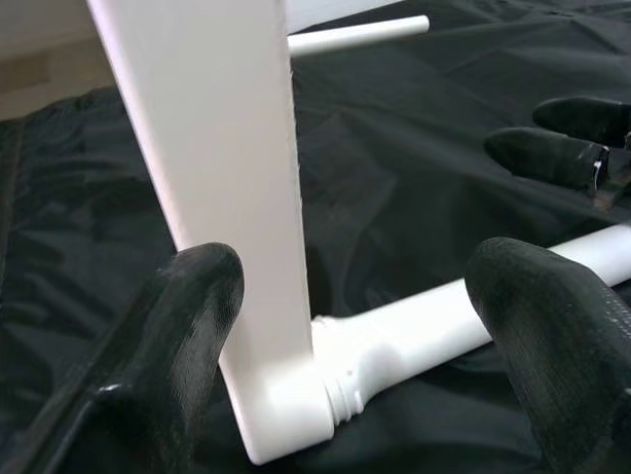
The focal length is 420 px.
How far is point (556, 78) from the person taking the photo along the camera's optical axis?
435 mm

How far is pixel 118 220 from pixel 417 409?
0.942 ft

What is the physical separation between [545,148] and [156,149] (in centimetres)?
22.5

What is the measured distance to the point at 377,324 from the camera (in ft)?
0.703

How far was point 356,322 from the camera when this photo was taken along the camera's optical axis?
0.216 meters

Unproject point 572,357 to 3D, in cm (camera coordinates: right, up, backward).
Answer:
(3.9, -1.8, -6.3)

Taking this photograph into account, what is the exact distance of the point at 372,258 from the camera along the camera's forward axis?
281 mm

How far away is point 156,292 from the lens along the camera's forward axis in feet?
0.234

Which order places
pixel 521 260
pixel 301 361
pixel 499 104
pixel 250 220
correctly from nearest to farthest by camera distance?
pixel 521 260 < pixel 250 220 < pixel 301 361 < pixel 499 104

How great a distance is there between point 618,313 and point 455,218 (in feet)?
0.807

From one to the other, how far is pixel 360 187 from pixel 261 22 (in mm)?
244

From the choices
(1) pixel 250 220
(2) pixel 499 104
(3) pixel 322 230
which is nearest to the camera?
(1) pixel 250 220

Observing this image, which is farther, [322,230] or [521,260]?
[322,230]

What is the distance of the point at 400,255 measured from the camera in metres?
0.282

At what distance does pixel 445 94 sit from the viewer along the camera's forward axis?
435 mm

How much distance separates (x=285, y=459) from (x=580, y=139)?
248 mm

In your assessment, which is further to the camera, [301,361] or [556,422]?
[301,361]

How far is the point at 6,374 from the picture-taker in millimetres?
252

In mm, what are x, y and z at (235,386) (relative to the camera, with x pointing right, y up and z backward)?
(-33, -62, -176)

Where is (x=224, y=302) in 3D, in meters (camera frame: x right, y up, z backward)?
(-0.019, -0.014, -0.088)

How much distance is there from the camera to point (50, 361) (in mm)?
255

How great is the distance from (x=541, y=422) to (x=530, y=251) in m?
0.032

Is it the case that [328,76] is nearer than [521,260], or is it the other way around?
[521,260]
